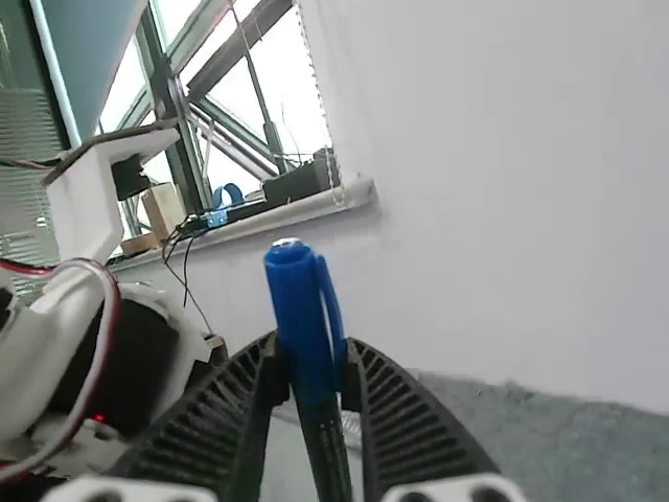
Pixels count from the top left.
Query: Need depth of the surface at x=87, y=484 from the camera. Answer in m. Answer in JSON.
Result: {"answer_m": 0.070}
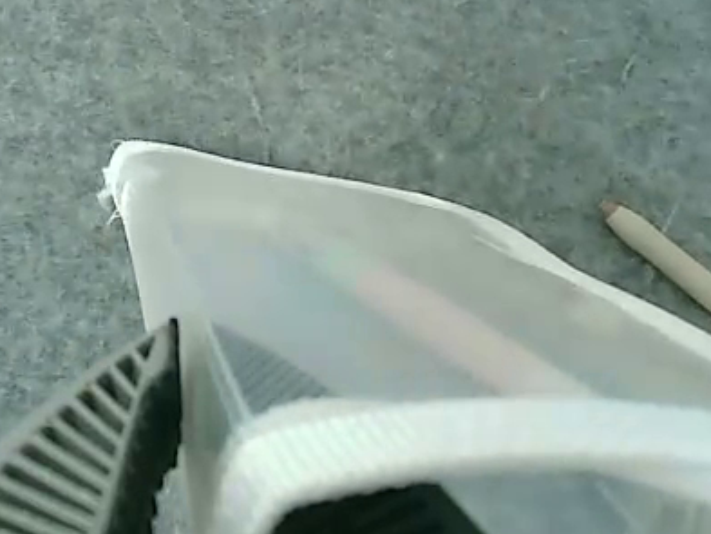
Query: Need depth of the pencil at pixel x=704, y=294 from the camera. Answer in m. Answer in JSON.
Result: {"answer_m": 0.301}
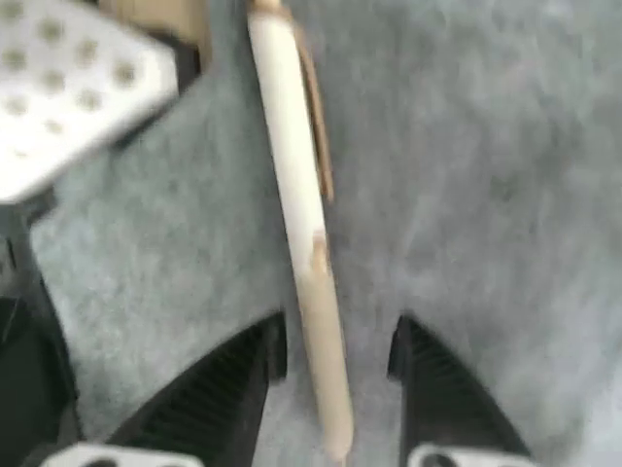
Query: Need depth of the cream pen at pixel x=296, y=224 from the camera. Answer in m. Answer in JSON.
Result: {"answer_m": 0.117}
